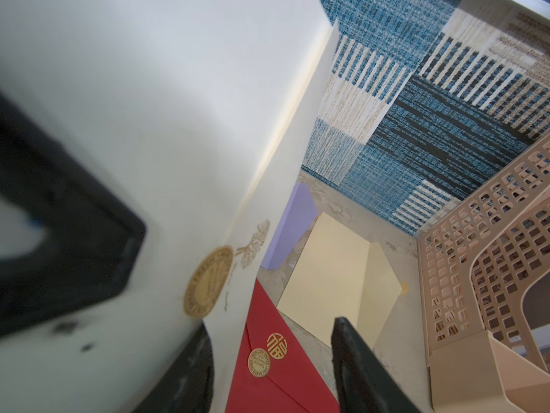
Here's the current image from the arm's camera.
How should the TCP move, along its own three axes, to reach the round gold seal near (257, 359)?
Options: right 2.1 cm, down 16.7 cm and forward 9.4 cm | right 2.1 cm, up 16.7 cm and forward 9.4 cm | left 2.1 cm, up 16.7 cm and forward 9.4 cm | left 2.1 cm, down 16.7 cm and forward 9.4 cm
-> left 2.1 cm, down 16.7 cm and forward 9.4 cm
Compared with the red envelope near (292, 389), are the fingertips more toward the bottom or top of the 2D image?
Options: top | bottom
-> top
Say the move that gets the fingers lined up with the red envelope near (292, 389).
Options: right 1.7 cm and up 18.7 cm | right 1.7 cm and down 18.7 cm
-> right 1.7 cm and down 18.7 cm
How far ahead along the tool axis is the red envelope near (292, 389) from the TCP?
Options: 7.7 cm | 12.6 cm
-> 7.7 cm
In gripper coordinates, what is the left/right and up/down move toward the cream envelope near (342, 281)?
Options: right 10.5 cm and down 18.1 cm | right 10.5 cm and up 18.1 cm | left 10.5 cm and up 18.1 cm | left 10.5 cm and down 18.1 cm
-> right 10.5 cm and down 18.1 cm
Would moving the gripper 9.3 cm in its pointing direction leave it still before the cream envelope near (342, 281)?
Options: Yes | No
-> Yes
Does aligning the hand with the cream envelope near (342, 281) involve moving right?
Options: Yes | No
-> Yes
